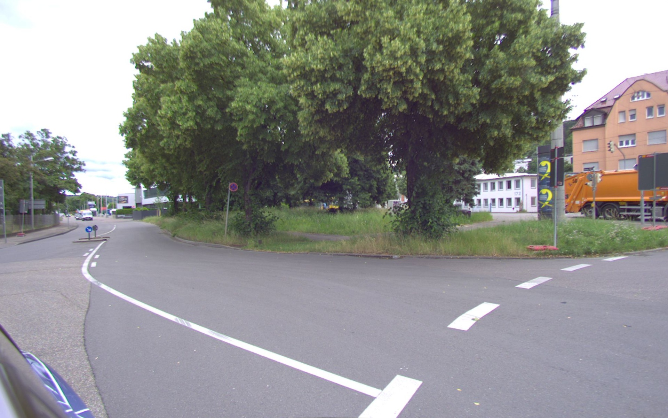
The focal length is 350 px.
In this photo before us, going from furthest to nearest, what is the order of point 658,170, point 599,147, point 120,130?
point 599,147
point 120,130
point 658,170

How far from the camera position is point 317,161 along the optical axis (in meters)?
22.2

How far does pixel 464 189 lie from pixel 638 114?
3631 cm

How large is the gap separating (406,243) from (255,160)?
31.2 ft

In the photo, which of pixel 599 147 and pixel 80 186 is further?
pixel 80 186

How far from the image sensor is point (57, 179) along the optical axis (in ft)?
170

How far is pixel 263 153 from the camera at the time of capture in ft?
64.7

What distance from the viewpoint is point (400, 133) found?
45.8 feet

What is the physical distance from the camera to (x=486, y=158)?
43.8 feet

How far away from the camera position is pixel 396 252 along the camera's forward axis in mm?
11675

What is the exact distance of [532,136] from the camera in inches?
449

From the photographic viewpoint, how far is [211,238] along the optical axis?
18300 mm

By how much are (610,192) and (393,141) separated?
19674 mm

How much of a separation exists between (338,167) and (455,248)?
9662 millimetres

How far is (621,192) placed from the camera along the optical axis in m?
23.1

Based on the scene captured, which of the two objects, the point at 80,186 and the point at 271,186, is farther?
the point at 80,186

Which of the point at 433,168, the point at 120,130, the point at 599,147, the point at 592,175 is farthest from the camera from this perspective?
the point at 599,147

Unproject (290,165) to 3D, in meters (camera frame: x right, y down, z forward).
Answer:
(-2.14, -2.31, 19.55)

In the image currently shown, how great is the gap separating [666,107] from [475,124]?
49779 millimetres

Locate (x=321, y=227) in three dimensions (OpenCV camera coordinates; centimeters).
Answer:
(-51, 143, 2528)

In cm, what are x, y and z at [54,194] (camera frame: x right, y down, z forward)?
(-4217, -191, 5331)

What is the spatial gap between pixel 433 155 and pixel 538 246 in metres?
4.54

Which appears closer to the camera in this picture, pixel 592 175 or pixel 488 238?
pixel 488 238
